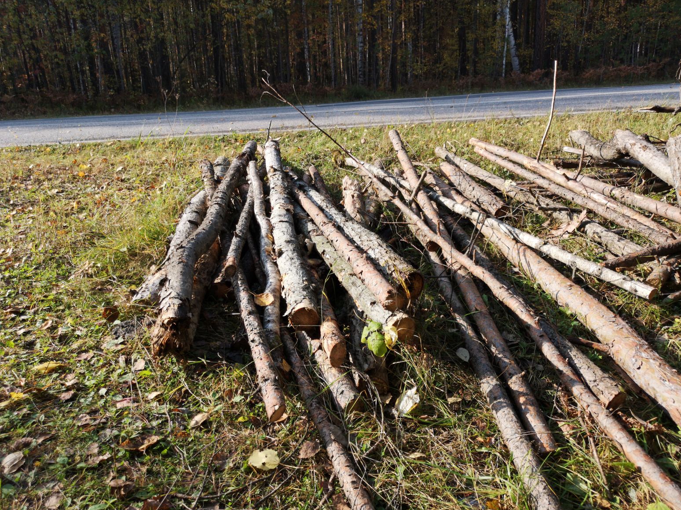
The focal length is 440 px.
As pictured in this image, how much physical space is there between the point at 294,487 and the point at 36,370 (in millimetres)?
2131

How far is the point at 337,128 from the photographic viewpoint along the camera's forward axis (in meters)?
8.22

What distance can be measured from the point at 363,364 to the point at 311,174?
3168 mm

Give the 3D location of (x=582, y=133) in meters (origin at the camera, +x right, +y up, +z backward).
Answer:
(2.87, 1.44, -5.25)

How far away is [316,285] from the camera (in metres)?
3.40

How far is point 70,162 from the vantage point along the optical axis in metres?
7.21

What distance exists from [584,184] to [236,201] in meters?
3.84

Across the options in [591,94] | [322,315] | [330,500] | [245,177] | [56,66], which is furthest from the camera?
[56,66]

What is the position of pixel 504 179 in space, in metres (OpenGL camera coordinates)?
(2.01, 0.93, -5.43)

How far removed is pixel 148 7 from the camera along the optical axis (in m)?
16.7

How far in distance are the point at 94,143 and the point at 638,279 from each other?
8.51m

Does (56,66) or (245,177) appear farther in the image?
(56,66)

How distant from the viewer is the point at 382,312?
2.86 meters

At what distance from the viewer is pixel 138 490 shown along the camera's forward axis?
2.38 meters

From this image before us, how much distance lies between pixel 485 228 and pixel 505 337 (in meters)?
1.32

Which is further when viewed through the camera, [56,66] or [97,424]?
[56,66]

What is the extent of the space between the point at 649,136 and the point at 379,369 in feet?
15.0

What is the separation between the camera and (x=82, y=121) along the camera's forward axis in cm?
1124

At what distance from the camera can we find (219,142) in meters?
7.79

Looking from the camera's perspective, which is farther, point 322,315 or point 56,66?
point 56,66

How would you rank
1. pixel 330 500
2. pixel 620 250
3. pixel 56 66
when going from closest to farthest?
1. pixel 330 500
2. pixel 620 250
3. pixel 56 66

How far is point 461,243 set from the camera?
428 centimetres

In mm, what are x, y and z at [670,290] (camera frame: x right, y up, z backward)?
(2615, -283, -3514)
